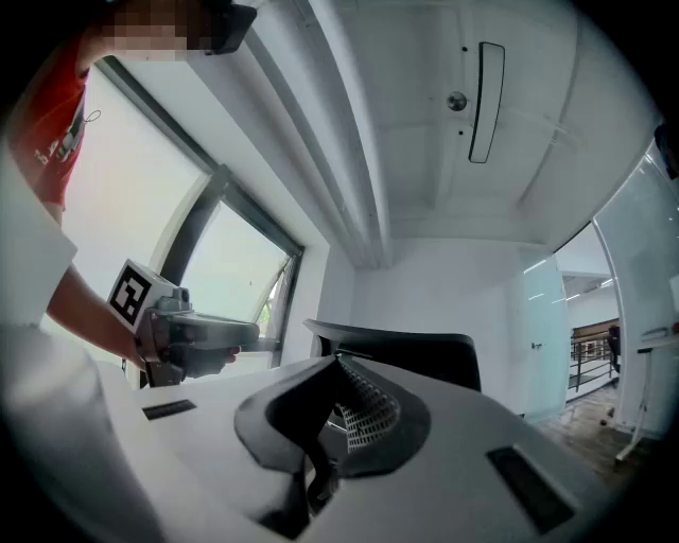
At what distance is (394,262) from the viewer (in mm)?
2282

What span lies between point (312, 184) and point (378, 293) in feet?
5.321

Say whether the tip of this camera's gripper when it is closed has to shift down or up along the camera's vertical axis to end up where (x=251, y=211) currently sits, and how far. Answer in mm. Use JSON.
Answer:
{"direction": "up", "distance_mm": 492}

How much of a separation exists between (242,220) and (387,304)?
1905mm

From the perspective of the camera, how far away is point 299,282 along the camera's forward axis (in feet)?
4.528

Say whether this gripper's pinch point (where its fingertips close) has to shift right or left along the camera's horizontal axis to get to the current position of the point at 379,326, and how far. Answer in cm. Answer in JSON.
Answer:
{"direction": "right", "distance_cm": 52.4}

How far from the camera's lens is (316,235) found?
132.0cm

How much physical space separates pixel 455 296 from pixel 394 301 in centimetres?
81.8

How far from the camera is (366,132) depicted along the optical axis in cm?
67.4

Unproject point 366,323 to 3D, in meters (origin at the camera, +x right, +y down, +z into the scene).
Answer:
(0.356, 0.694, 2.070)

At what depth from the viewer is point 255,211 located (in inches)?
40.83

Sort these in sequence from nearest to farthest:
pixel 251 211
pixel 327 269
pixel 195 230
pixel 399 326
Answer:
pixel 195 230 → pixel 251 211 → pixel 327 269 → pixel 399 326

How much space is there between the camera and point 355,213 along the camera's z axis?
127.7cm

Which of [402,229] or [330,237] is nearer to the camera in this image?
[330,237]

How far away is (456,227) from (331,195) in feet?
6.828

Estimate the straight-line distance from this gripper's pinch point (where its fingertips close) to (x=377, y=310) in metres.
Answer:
2.106

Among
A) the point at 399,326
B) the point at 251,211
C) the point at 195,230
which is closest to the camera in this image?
the point at 195,230

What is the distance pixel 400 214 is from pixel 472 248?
1265 millimetres

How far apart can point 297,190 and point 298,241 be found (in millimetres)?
551

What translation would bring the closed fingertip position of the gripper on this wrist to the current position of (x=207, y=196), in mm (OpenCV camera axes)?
(-781, -503, 634)

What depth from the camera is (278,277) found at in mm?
1372

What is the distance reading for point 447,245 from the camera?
2.072 meters

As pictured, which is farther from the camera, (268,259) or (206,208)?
(268,259)

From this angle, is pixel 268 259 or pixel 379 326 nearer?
pixel 268 259

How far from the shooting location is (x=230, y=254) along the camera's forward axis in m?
1.034

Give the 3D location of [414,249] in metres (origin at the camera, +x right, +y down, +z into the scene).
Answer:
(1.108, -0.335, 2.248)

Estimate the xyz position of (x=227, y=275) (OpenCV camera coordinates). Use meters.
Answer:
(-0.814, 0.022, 1.024)
